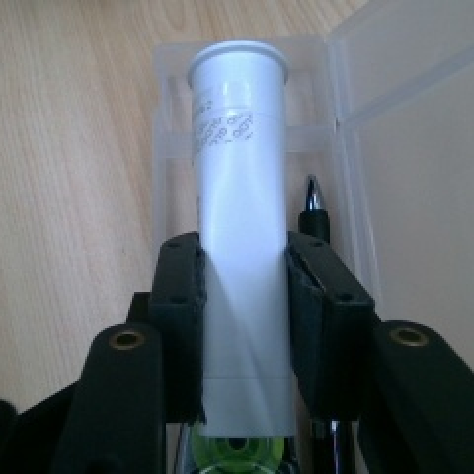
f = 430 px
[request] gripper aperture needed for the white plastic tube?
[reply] 0.019 m.
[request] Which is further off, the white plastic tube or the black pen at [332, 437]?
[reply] The black pen.
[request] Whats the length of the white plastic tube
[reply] 0.091 m.
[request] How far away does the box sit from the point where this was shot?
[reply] 0.183 m.
